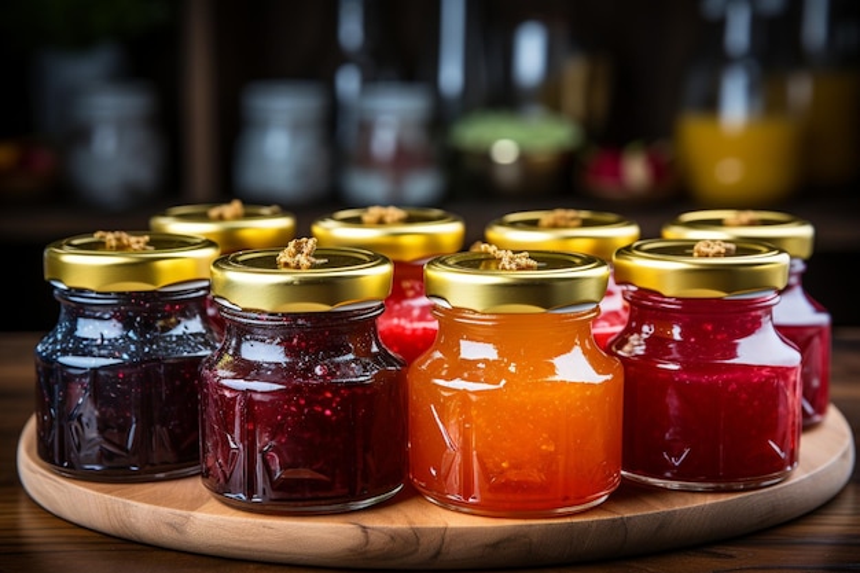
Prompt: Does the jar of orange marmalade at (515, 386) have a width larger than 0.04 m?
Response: yes

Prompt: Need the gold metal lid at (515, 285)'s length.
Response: approx. 0.055 m

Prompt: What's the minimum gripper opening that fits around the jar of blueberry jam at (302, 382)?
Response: approx. 0.062 m

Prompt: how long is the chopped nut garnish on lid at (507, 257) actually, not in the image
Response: approx. 0.021 m

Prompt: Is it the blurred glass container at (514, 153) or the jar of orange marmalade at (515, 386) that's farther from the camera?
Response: the blurred glass container

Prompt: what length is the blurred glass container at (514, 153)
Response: approx. 0.081 m

